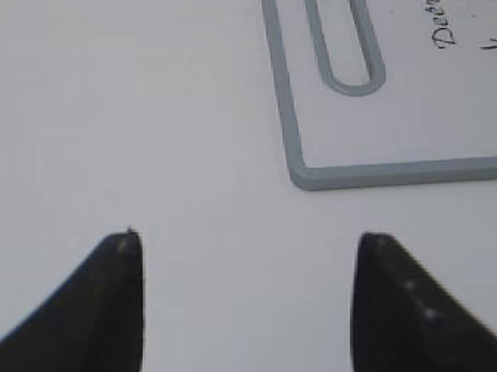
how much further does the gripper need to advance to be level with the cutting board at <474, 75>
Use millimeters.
316 millimeters forward.
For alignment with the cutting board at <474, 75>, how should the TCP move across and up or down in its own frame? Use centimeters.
It's 14.1 centimeters to the right and 6.9 centimeters down.
